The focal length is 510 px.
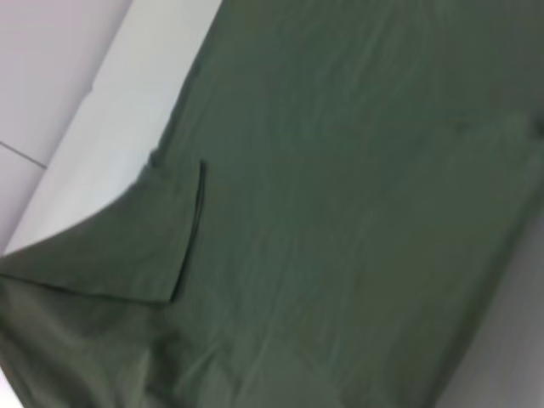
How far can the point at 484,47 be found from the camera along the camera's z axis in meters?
0.387

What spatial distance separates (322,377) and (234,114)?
12.88 inches

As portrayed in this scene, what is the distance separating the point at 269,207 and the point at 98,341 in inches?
8.75

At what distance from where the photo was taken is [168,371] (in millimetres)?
452

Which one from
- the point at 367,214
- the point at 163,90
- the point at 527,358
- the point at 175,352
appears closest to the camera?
the point at 527,358

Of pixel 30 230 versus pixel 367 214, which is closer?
pixel 367 214

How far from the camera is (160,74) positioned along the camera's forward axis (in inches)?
30.33

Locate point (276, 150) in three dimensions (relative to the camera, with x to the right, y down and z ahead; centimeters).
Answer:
(0.0, -5.4, 50.0)

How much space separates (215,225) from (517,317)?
0.298 meters

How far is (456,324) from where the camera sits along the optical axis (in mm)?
307

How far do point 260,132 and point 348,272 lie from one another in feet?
0.691

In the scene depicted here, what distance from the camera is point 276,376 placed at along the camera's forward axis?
1.234 feet

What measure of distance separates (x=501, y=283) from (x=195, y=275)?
0.286m

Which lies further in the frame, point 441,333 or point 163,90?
point 163,90

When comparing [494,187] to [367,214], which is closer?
[494,187]

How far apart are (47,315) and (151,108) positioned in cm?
32.6

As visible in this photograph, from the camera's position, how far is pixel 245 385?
1.288 feet

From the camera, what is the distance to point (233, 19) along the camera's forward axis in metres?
0.689

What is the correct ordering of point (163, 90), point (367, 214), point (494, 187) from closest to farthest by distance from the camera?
1. point (494, 187)
2. point (367, 214)
3. point (163, 90)

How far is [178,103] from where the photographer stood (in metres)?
0.681

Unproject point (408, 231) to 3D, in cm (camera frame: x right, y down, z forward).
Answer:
(9.1, 1.8, 35.9)

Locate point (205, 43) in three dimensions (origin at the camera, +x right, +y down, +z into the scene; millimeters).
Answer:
(-98, -222, 709)

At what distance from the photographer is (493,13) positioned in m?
0.394
